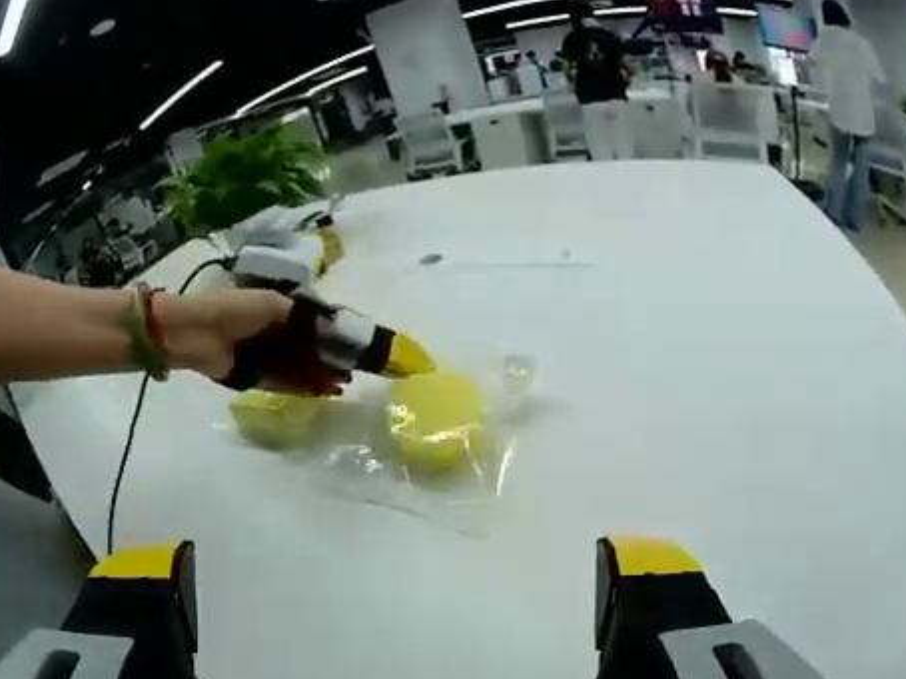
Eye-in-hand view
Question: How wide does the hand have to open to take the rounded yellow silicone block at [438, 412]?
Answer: 7.2 centimeters

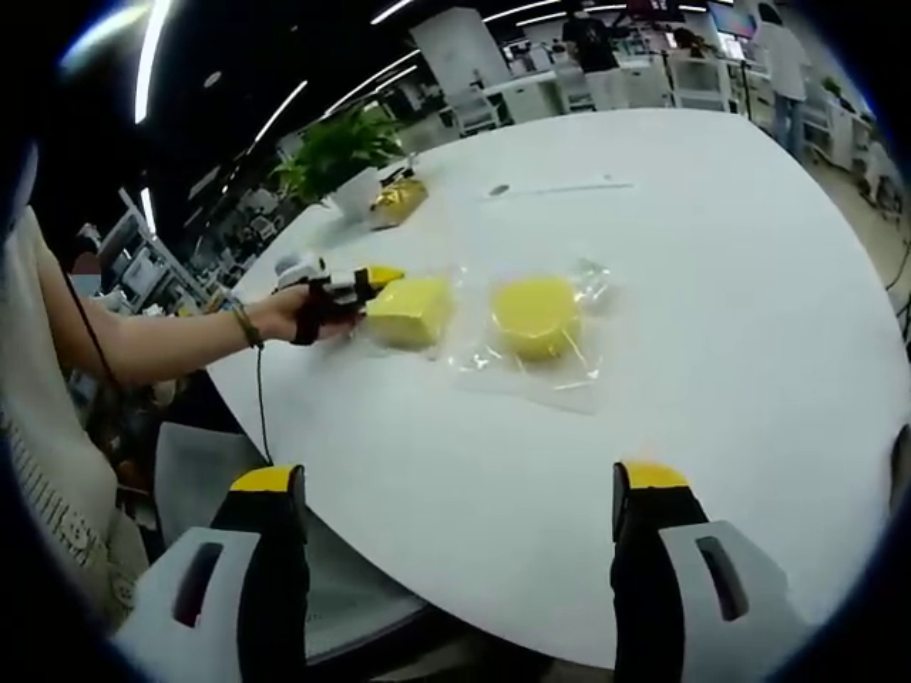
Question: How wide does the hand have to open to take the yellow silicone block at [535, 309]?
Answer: 7.8 centimeters

